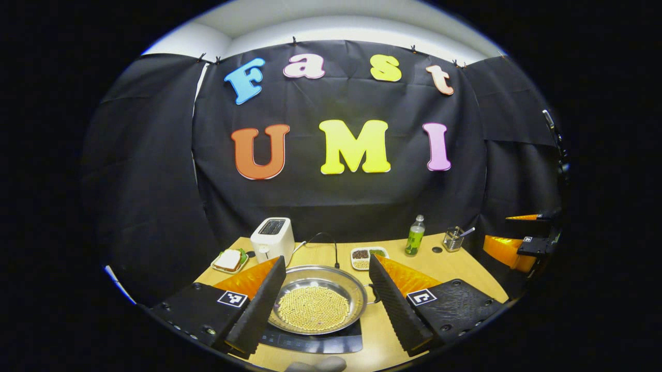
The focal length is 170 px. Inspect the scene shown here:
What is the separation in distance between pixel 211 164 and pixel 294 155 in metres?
0.470

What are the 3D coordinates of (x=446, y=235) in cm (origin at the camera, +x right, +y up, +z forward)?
(52.8, -24.3, 58.9)

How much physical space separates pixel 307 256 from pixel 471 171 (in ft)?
3.624

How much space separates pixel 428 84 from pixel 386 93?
31.4 centimetres

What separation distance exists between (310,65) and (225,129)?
58.4 cm

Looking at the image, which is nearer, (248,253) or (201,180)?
(248,253)

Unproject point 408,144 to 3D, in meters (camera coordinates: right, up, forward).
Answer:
(0.395, 0.250, 0.747)

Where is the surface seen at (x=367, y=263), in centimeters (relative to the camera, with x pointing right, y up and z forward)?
(14.3, -32.7, 56.5)

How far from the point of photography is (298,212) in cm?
79.5

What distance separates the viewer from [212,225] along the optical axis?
769 millimetres

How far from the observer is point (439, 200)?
2.645 ft

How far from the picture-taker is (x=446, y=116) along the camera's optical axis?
2.277 feet

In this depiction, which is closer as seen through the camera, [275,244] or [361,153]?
[275,244]

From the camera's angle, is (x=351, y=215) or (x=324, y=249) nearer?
(x=324, y=249)

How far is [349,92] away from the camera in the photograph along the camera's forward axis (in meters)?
0.683

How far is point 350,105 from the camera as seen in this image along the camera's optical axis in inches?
27.67

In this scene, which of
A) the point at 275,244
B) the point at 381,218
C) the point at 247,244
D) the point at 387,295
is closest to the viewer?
the point at 387,295

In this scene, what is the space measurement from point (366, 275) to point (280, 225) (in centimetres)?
39.6

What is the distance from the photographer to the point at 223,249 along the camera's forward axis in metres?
0.800

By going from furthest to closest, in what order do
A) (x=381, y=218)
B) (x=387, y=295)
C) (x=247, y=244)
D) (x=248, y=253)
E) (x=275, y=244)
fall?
1. (x=381, y=218)
2. (x=247, y=244)
3. (x=248, y=253)
4. (x=275, y=244)
5. (x=387, y=295)

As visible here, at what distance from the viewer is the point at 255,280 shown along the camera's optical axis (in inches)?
3.60

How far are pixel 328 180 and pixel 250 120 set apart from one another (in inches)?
20.55

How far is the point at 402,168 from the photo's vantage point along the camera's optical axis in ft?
2.523
